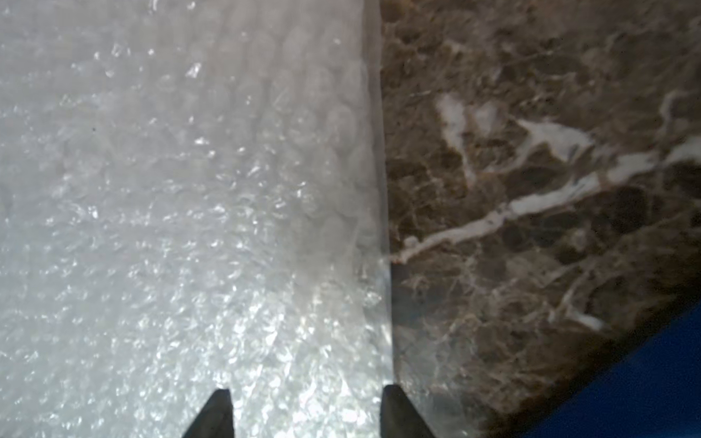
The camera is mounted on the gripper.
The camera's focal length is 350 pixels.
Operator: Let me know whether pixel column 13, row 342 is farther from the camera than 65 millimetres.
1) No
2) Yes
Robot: 2) Yes
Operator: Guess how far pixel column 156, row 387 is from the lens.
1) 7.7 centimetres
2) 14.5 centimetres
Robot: 2) 14.5 centimetres
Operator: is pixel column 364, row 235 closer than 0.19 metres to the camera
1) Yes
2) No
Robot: 1) Yes
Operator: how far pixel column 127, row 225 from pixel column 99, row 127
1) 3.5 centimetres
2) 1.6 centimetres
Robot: 1) 3.5 centimetres
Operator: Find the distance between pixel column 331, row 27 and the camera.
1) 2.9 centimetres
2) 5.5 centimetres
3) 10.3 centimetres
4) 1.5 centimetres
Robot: 3) 10.3 centimetres
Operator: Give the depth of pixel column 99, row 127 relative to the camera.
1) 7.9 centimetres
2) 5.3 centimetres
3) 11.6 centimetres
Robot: 3) 11.6 centimetres
